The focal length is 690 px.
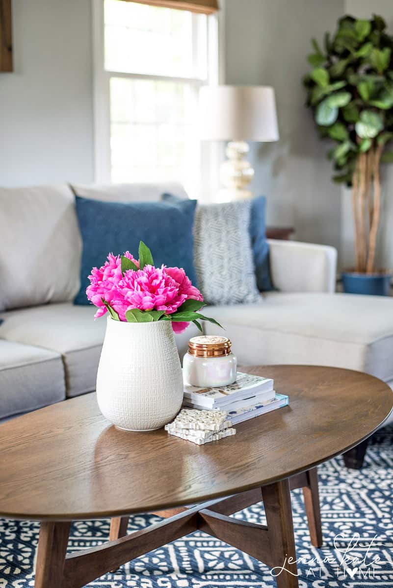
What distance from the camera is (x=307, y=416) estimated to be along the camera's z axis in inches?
59.7

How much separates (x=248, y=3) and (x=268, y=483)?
151 inches

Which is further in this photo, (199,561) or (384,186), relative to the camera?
(384,186)

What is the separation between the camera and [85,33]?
3654 mm

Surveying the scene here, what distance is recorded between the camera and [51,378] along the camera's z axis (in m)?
2.13

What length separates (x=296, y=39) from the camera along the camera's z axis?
4.68m

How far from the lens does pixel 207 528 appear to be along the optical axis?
1493 mm

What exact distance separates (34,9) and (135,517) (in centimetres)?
258

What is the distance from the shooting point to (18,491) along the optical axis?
1.14 metres

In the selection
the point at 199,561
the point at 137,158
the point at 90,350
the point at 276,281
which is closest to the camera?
the point at 199,561

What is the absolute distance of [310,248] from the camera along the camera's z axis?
10.3 feet

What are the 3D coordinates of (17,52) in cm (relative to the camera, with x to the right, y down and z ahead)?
(-87, -118, 339)

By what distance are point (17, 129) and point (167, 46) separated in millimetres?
1138

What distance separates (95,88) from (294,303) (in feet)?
5.67

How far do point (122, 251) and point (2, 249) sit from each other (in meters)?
0.46

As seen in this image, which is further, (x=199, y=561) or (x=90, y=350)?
(x=90, y=350)

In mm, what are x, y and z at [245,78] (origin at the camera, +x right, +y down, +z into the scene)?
(312, -1373, 4410)

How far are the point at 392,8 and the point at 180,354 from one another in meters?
3.43

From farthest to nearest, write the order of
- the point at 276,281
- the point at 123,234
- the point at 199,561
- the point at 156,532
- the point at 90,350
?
the point at 276,281 > the point at 123,234 > the point at 90,350 > the point at 199,561 > the point at 156,532

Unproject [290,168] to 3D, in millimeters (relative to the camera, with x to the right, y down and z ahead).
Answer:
(655, -875, 4824)

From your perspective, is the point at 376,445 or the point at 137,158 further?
the point at 137,158

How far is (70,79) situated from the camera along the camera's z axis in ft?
11.9

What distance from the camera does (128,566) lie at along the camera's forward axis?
1.72 meters
